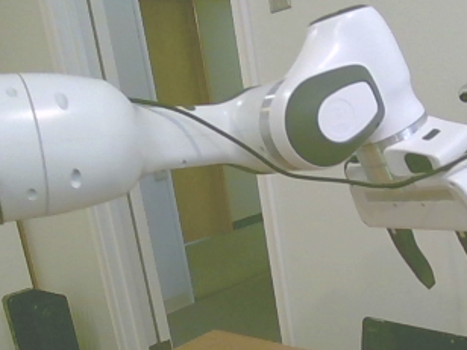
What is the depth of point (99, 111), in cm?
44.2
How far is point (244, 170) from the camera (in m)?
0.668
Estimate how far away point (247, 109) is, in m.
0.606
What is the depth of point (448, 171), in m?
0.593
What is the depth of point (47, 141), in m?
0.419
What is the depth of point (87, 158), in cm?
43.7
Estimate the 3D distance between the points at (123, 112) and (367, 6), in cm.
26.8
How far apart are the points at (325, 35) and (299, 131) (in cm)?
10.3
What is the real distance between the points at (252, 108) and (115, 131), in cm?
18.0
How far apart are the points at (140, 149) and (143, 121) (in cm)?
7.3
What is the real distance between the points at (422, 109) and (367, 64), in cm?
8.3
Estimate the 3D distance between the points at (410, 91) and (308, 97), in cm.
13.3
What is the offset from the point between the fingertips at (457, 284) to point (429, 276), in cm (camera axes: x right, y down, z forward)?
-2.7, -0.9, 2.9
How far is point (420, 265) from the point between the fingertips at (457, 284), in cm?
5.0
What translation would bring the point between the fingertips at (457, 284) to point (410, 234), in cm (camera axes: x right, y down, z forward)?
-5.7, -6.1, 0.4
